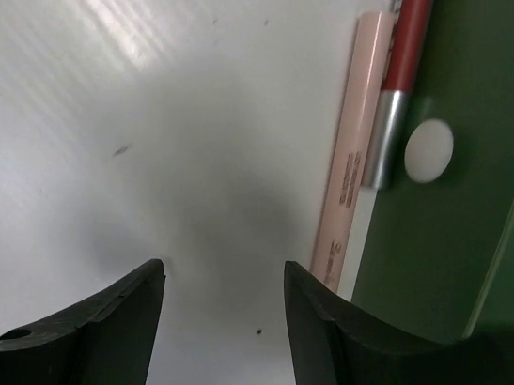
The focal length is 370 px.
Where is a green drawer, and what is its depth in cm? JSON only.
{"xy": [435, 253], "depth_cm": 12.9}
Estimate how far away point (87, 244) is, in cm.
15.0
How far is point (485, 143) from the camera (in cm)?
11.2
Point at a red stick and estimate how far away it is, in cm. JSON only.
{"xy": [404, 55], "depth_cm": 13.9}
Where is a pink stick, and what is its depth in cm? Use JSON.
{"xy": [349, 168], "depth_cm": 15.1}
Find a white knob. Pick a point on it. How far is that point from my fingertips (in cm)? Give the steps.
Where the fingertips would meet: at (222, 269), depth ~ 14.9 cm
White knob: at (428, 149), depth ~ 12.7 cm
Ahead = object depth - fingertip depth = 12.7 - 14.9 = -2.2 cm
Right of the fingertips ~ 7.2 cm
Down from the fingertips ~ -4.4 cm
Total distance = sqrt(ahead**2 + right**2 + down**2) = sqrt((-2.2)**2 + 7.2**2 + (-4.4)**2) = 8.7 cm
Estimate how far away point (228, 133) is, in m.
0.15
